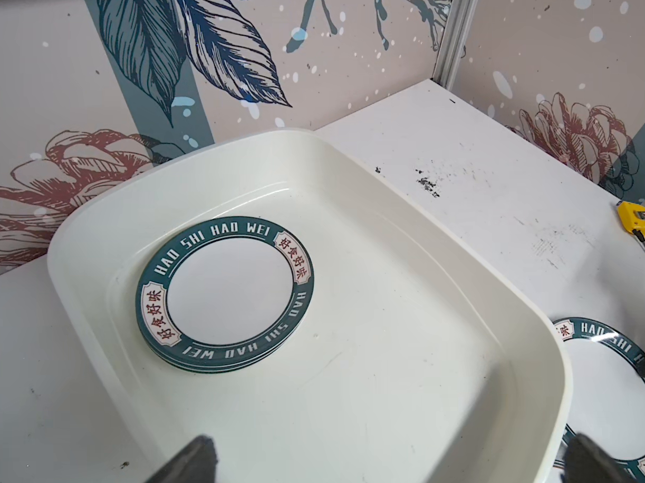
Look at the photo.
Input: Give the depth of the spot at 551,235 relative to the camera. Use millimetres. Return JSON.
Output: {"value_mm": 520}
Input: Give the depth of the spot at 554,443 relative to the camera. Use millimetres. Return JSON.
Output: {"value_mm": 256}
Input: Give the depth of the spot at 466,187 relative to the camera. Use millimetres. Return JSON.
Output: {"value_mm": 582}
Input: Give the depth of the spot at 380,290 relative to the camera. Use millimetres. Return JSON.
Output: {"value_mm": 448}
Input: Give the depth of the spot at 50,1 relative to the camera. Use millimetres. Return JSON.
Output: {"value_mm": 376}
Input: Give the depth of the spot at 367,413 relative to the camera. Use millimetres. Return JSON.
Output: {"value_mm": 356}
